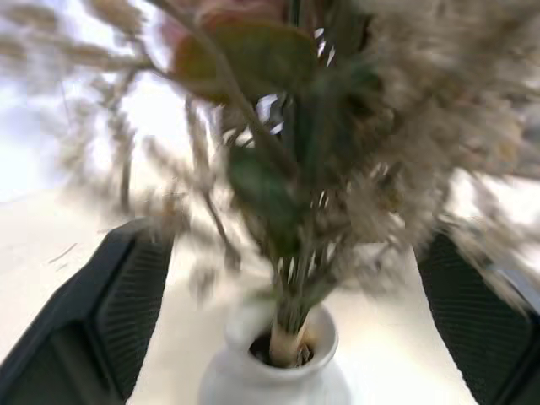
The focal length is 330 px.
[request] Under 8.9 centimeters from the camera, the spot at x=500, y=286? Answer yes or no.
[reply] yes
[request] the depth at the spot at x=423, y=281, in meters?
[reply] 0.092
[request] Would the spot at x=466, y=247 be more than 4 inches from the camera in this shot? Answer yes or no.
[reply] no
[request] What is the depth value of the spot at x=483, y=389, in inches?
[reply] 2.6
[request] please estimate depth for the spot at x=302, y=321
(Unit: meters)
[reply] 0.151
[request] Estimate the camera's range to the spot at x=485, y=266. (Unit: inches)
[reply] 2.7
